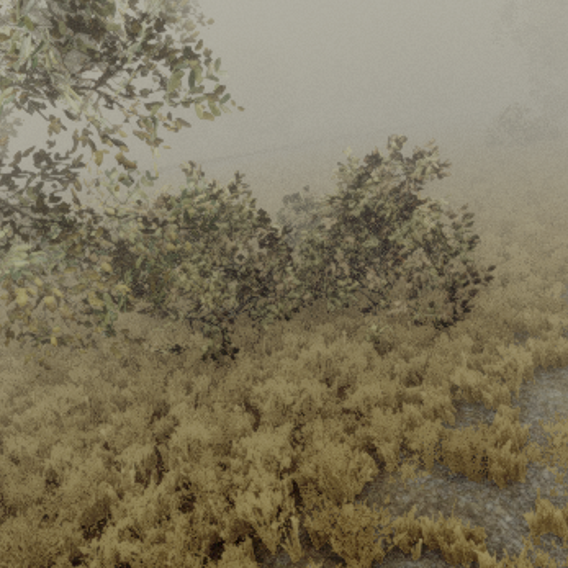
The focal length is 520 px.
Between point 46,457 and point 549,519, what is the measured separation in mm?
6482

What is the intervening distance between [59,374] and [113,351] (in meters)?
1.18

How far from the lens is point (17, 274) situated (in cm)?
686

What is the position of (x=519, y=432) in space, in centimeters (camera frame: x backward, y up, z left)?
(-716, -182, -300)

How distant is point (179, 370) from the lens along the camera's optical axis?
9387 mm

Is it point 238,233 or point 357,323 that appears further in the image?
point 357,323

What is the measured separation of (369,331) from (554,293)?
402 cm

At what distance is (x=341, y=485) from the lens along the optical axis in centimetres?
652

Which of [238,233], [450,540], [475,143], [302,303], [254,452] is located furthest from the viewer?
[475,143]

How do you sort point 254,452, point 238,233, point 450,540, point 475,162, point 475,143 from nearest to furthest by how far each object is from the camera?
point 450,540, point 254,452, point 238,233, point 475,162, point 475,143

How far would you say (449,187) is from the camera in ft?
78.9

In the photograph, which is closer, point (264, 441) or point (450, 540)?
point (450, 540)

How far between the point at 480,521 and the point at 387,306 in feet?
17.0

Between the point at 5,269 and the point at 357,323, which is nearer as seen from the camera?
the point at 5,269

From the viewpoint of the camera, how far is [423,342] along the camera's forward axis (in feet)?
32.3

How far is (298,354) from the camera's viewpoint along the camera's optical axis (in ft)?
31.1

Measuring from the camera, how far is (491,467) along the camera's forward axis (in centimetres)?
648
